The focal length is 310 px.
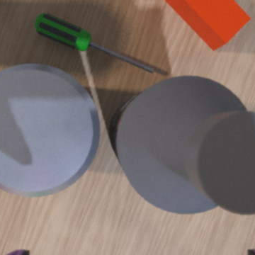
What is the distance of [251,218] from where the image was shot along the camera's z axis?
292 mm

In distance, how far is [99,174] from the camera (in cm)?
27.7

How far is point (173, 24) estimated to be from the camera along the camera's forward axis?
0.280 metres

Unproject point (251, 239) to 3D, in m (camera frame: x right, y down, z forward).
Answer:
(0.116, 0.105, 0.293)

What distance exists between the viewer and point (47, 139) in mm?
164

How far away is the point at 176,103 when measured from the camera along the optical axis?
0.125 meters

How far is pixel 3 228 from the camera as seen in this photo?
0.886 feet

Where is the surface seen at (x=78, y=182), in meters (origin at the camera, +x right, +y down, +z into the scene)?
(-0.045, 0.050, 0.275)

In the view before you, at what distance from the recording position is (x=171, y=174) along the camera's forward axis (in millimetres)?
116

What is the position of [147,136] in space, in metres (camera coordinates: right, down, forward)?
(0.008, 0.004, 0.126)

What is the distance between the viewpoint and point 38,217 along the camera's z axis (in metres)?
0.273

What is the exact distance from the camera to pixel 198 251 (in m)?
0.288
